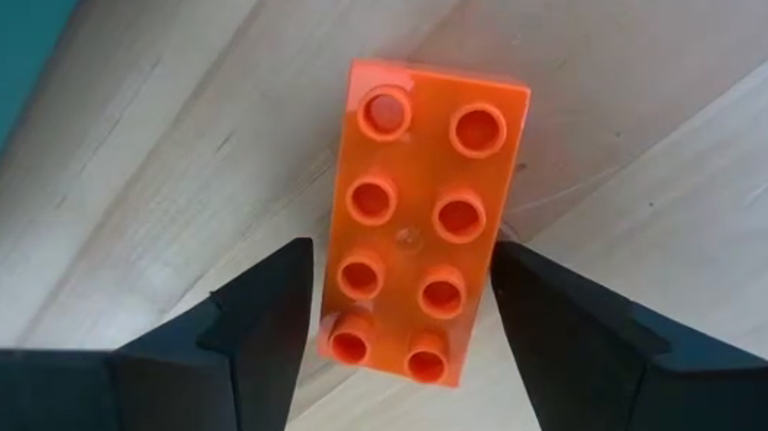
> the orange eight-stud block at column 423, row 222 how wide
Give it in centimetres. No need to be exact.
Approximately 3 cm.
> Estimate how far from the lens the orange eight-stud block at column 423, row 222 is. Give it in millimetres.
Approximately 84 mm.
